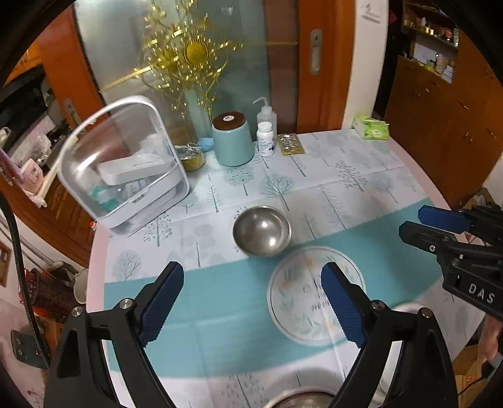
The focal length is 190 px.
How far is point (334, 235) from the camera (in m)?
0.41
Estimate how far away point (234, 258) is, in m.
0.40
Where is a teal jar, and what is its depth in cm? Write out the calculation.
Pixel: (234, 146)
Edge pixels: (213, 142), (251, 135)
Size in pixels = sqrt((251 - 213)^2 + (142 - 135)^2) = 39 px
Physical size ≈ 10.3 cm
Distance = focal length * physical size / size in pixels = 190 * 10.3 / 39 = 50.2 cm
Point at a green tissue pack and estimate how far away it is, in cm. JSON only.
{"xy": [373, 129], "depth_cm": 58.1}
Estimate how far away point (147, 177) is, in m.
0.38
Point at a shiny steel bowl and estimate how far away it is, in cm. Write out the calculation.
Pixel: (261, 230)
Edge pixels: (232, 231), (291, 231)
Size in pixels = 291 - 232 = 59 px
Physical size ≈ 11.3 cm
Distance = focal length * physical size / size in pixels = 190 * 11.3 / 59 = 36.4 cm
